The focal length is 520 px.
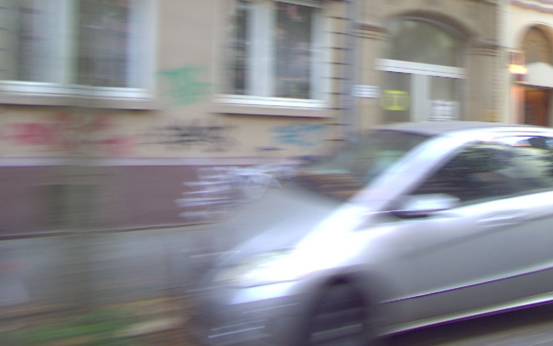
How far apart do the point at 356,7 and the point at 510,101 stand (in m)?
4.02

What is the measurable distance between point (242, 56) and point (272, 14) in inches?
34.0

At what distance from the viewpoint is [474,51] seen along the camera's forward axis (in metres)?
9.25

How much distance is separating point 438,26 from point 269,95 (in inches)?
189

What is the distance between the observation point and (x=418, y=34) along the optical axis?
1143cm

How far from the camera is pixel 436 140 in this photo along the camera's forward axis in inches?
142

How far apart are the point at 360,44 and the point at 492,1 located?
3209 mm

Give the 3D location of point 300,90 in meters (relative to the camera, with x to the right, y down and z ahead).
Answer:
(0.39, -1.27, 8.29)

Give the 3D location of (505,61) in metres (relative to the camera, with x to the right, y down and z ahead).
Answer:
(4.58, -2.14, 9.66)

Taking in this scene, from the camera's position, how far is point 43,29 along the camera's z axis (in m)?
6.94

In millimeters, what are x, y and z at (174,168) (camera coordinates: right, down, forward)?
(-1364, -71, 7431)

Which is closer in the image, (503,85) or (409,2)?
(409,2)

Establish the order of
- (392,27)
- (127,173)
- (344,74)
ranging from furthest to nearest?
1. (392,27)
2. (344,74)
3. (127,173)

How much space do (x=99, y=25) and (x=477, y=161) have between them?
3.04m

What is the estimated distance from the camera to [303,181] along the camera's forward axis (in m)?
3.80

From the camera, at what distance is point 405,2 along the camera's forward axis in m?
8.61

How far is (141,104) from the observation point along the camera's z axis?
24.0 feet

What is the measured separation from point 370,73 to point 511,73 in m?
3.51

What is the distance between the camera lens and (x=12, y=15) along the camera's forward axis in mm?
7162

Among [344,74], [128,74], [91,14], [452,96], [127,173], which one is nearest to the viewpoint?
[91,14]

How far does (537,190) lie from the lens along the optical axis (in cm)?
376

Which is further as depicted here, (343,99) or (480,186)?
(343,99)

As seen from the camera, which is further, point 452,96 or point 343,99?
point 452,96
